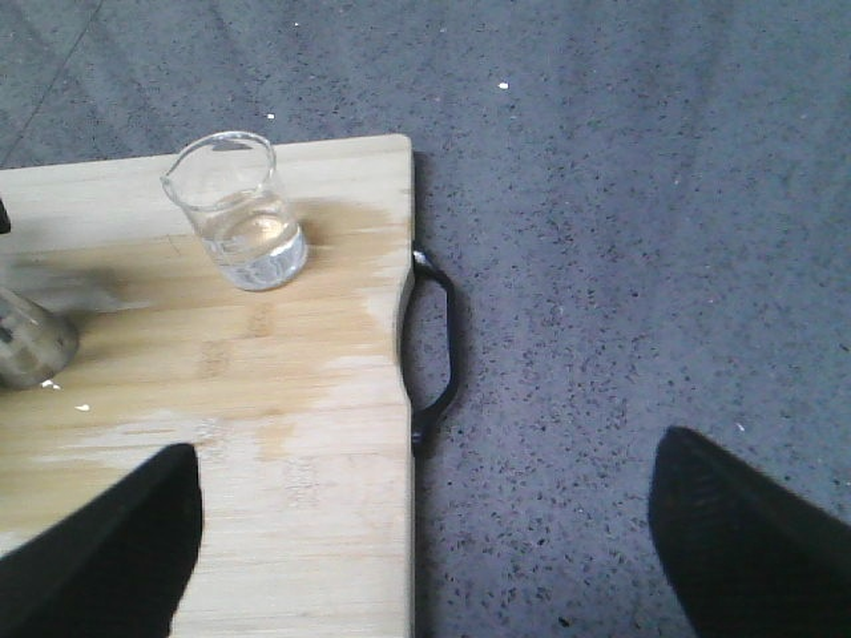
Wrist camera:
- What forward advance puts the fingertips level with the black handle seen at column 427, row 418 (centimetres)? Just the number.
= 13.8
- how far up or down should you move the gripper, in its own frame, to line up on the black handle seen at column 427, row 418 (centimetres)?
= 6.8 down
